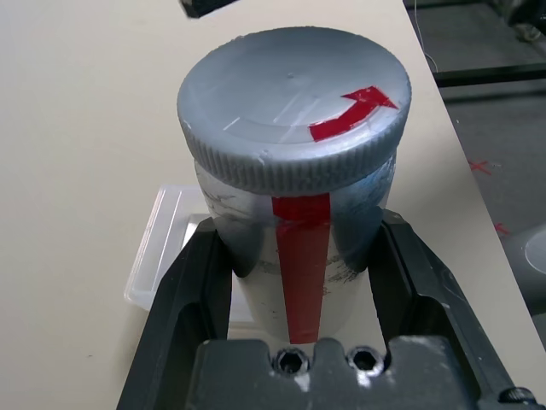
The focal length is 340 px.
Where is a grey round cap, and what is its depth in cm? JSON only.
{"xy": [293, 111], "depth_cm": 6.8}
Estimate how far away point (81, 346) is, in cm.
21.4
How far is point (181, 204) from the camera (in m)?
0.285
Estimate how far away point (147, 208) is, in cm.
28.4
